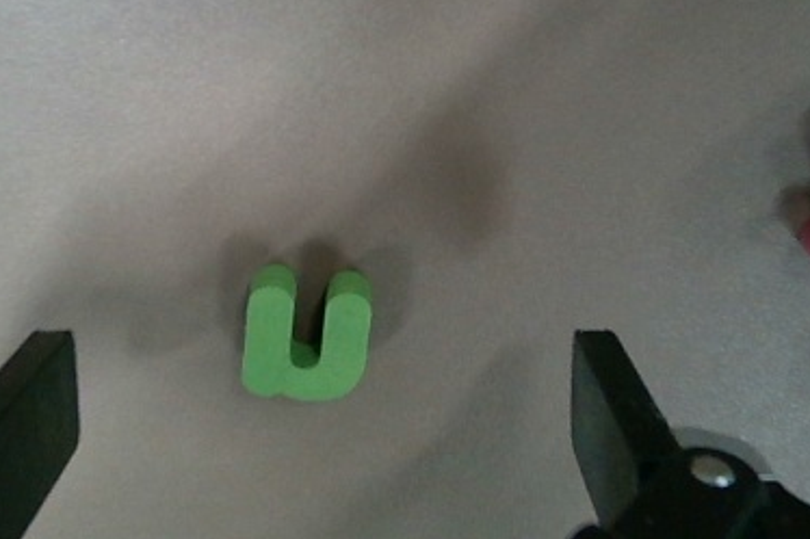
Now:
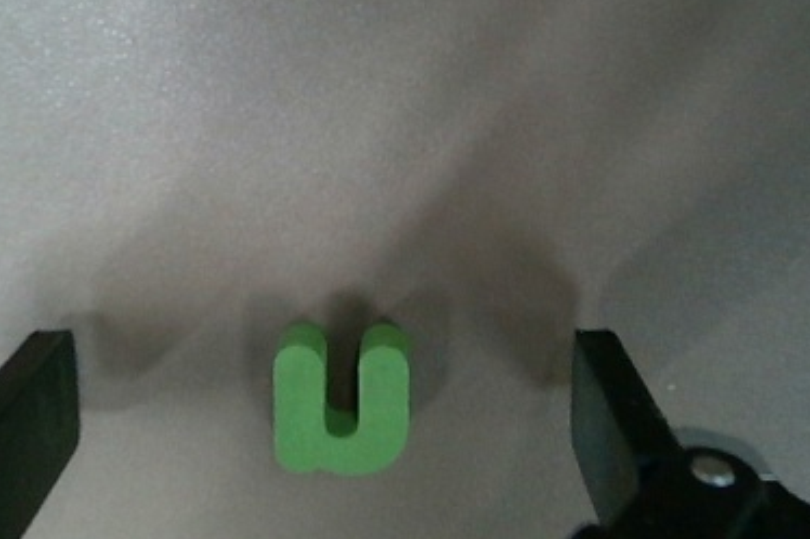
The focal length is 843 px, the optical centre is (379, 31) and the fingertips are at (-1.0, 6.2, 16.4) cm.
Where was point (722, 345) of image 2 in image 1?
[648, 313]
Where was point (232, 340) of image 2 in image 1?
[209, 274]
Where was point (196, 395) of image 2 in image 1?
[171, 322]
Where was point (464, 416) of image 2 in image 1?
[414, 357]
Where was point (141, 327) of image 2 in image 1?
[125, 257]
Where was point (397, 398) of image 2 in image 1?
[358, 338]
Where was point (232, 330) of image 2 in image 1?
[210, 264]
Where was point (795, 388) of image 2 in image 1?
[706, 354]
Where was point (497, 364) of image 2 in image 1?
[448, 314]
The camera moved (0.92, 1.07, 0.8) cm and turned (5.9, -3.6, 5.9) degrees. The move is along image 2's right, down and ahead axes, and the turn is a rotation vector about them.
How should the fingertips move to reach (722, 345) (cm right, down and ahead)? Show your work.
In image 1: (648, 313)
Lens distortion: small
Without the rotation = (648, 313) rotated by (-5.9, 3.6, -5.9) degrees = (754, 387)
Shift in y = 387 - 345 = 42 px
Pixels from centre = 387 - 31 = 356 px
Depth = (focal length * move down - pixels from centre * move ahead) / shift = (843 * 1.07 - 356 * 0.8) / 42 = (902.01 - 284.8) / 42 = 617.21 / 42 = 14.7 cm
Right of the camera = (x - centre x) * depth / focal length = (722 - 379) * 14.7 / 843 = 6.0 cm
Down from the camera = (y - centre y) * depth / focal length = (345 - 31) * 14.7 / 843 = 5.5 cm
Offset = (right, down, depth) - fingertips = (6.0, 5.5, 14.7) - (-1.0, 6.2, 16.4) = (7.0, -0.7, -1.7) cm
Is that point where the fingertips would close? no
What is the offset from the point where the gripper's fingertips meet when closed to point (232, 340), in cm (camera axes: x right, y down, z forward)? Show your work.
In image 1: (209, 274)
Lens distortion: small
Without the rotation = (209, 274) rotated by (-5.9, 3.6, -5.9) degrees = (289, 382)
Shift in x = 289 - 232 = 57 px
Pixels from centre = 289 - 379 = -90 px
Depth = (focal length * move right - pixels from centre * move ahead) / shift = (843 * 0.92 - (-90) * 0.8) / 57 = (775.56 - (-72)) / 57 = 847.56 / 57 = 14.9 cm
Right of the camera = (x - centre x) * depth / focal length = (232 - 379) * 14.9 / 843 = -2.6 cm
Down from the camera = (y - centre y) * depth / focal length = (340 - 31) * 14.9 / 843 = 5.5 cm
Offset = (right, down, depth) - fingertips = (-2.6, 5.5, 14.9) - (-1.0, 6.2, 16.4) = (-1.6, -0.7, -1.5) cm
Is that point where the fingertips would close? yes
